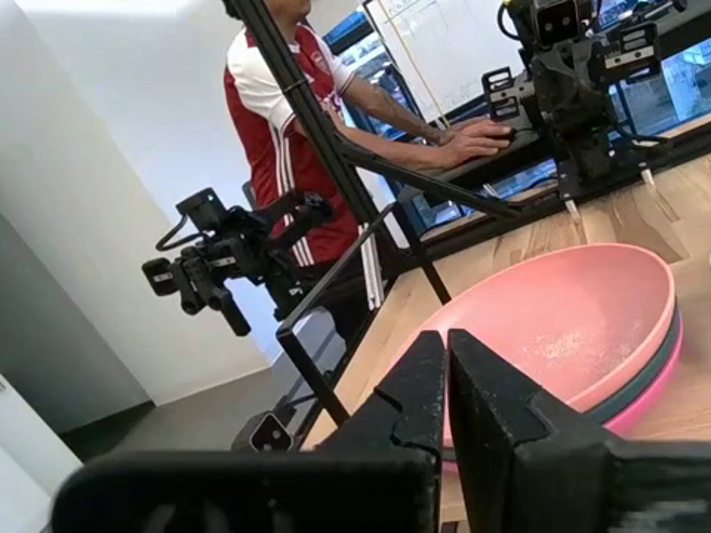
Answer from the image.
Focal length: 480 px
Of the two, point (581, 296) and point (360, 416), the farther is point (581, 296).
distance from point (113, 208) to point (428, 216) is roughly 267.3 cm
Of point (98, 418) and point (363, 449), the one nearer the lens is point (363, 449).
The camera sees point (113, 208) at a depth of 309.8 cm.
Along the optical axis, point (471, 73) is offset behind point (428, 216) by 217.9 cm.
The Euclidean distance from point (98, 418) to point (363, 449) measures 448.8 cm.
